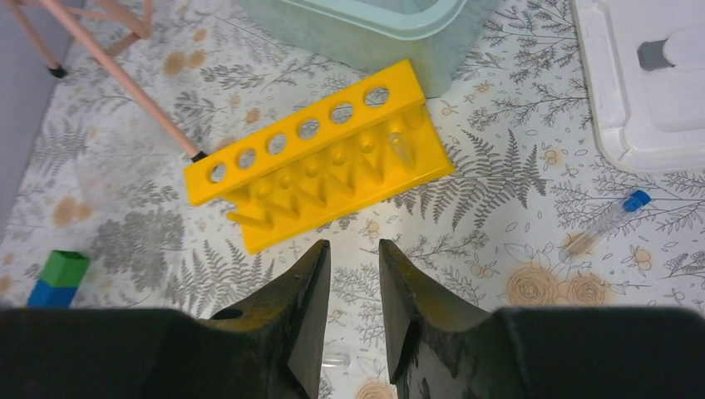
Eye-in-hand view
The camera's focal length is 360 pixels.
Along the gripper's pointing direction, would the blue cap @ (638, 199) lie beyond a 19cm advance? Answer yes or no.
no

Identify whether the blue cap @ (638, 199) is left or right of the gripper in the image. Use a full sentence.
Measured against the claw, the blue cap @ (638, 199) lies right.

